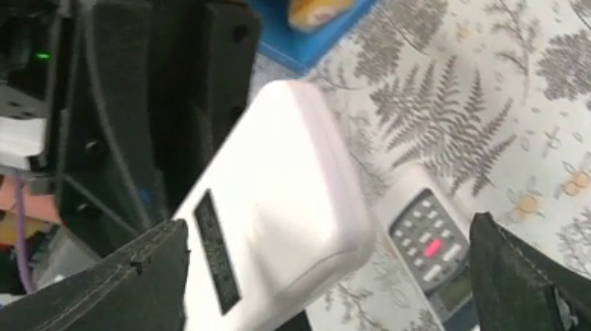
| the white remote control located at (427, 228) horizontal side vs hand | right |
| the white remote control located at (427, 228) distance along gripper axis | 13.8 centimeters |
